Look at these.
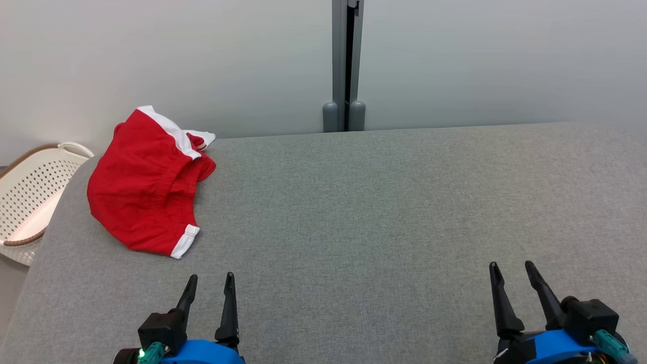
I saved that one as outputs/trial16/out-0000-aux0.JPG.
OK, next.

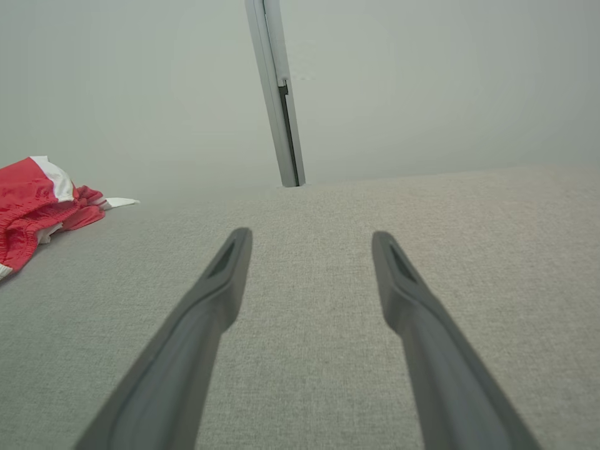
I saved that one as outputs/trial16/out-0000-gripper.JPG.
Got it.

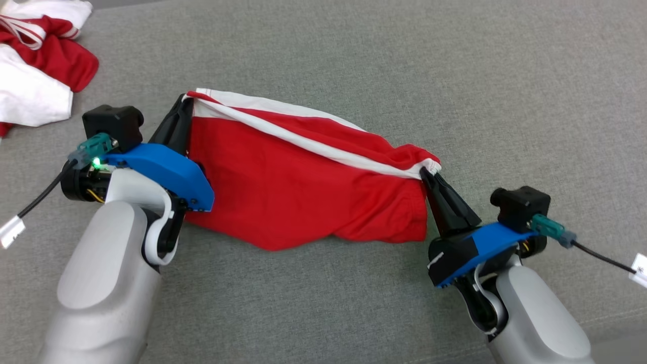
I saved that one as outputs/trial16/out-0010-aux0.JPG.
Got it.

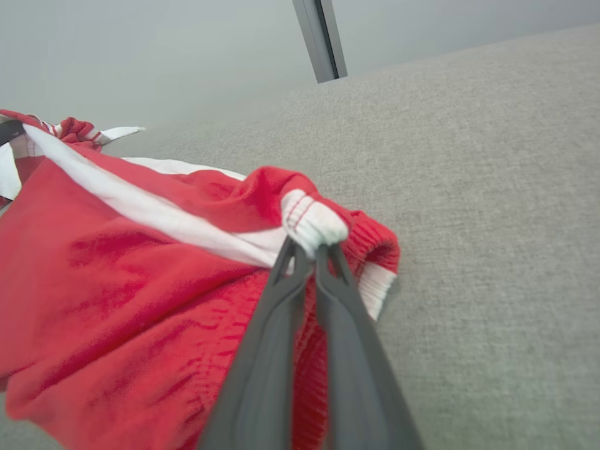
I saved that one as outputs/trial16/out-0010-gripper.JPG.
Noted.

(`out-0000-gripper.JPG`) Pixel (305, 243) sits 0.335 metres from the camera.
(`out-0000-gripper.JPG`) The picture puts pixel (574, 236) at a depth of 0.279 metres.
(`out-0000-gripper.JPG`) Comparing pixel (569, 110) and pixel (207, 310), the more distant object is pixel (569, 110).
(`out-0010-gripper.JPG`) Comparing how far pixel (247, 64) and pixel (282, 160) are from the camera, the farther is pixel (247, 64).
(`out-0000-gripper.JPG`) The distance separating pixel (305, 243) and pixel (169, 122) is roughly 0.608 metres.
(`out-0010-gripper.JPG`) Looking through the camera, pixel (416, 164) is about 0.175 metres away.
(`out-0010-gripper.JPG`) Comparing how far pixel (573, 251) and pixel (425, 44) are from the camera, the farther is pixel (425, 44).
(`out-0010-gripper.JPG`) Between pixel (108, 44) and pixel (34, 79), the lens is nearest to pixel (108, 44).
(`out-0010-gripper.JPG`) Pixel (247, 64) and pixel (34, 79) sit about 0.554 metres from each other.
